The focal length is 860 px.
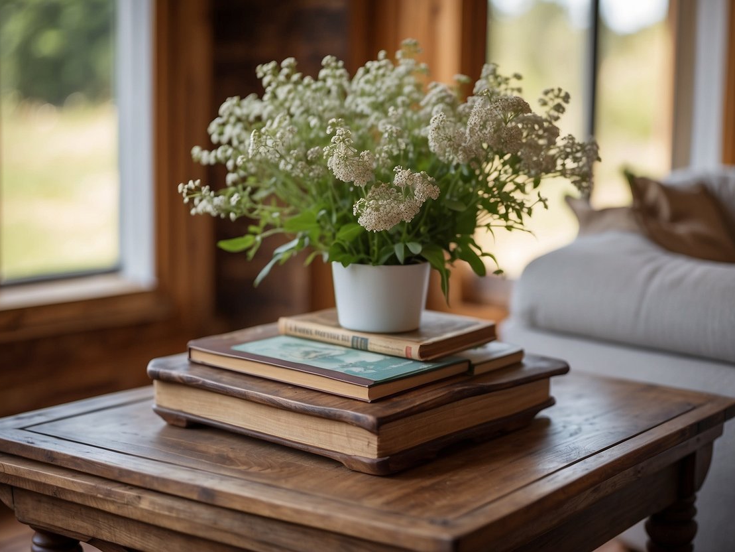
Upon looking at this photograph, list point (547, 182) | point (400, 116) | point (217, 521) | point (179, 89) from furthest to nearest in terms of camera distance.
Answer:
1. point (547, 182)
2. point (179, 89)
3. point (400, 116)
4. point (217, 521)

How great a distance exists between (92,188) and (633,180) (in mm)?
1634

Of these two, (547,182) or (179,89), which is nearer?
(179,89)

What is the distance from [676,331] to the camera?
1.70 meters

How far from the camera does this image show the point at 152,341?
2.69 meters

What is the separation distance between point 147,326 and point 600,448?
5.87 feet

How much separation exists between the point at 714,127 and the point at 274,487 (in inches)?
144

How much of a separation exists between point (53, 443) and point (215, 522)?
307 mm

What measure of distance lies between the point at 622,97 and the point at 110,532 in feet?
10.9

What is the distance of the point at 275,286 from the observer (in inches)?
112

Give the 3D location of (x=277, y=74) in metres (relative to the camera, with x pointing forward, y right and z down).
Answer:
(1.47, -0.15, -0.34)

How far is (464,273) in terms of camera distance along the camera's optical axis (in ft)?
10.2

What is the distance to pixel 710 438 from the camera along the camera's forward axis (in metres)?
1.42

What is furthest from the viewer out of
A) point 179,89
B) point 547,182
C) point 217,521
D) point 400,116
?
point 547,182

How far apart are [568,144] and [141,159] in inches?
67.0

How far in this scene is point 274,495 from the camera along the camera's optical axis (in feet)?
3.21

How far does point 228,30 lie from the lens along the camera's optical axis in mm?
2824

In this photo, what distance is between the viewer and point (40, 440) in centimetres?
119

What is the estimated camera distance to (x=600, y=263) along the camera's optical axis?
186 cm

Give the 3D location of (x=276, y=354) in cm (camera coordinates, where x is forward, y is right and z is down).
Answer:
(124, -13, 11)

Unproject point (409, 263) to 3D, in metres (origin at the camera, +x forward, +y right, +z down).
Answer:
(1.30, 0.06, -0.02)

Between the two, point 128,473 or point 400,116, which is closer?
point 128,473

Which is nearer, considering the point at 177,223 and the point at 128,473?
the point at 128,473
